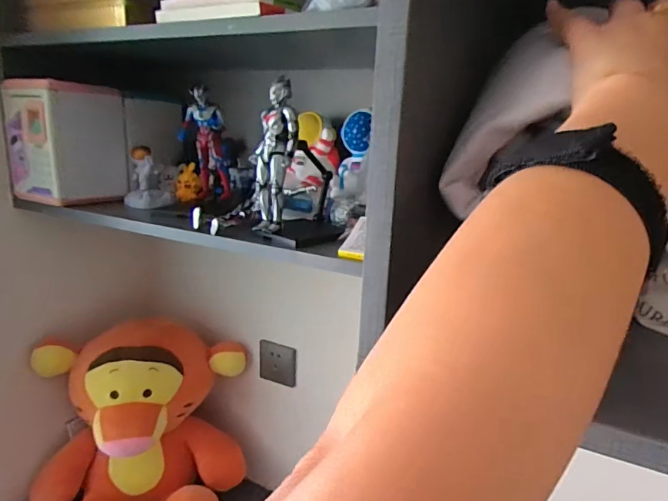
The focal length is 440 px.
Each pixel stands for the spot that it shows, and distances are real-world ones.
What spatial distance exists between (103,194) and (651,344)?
75.1cm

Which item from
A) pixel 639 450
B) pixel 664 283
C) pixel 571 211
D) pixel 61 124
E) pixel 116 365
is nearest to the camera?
pixel 571 211

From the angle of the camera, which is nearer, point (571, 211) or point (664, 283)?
point (571, 211)

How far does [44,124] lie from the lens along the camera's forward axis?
0.657m

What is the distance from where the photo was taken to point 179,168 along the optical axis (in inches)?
31.85

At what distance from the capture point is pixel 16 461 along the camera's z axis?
88.1 cm

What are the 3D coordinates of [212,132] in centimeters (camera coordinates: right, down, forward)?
(-18.1, -17.8, 68.2)

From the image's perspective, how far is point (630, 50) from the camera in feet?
0.692

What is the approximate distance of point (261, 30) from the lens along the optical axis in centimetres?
47.5

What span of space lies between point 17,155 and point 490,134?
27.14 inches

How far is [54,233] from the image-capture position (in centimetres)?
86.6

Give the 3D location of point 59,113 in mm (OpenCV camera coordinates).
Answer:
(-384, -194, 656)

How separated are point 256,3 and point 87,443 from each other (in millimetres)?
767

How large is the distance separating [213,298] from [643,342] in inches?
43.77

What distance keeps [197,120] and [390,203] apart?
0.517m

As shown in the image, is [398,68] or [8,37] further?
[8,37]

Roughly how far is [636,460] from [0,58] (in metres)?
0.865

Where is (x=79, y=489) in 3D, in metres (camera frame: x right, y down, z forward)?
(-0.428, 0.404, 0.786)

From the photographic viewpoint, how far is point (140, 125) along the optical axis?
0.754m

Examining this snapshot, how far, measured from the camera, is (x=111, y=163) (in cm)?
73.0

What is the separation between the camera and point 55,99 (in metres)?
0.641

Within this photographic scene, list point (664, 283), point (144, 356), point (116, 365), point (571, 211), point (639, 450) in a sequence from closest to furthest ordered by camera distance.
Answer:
point (571, 211)
point (639, 450)
point (664, 283)
point (116, 365)
point (144, 356)

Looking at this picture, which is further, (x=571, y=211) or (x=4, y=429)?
(x=4, y=429)
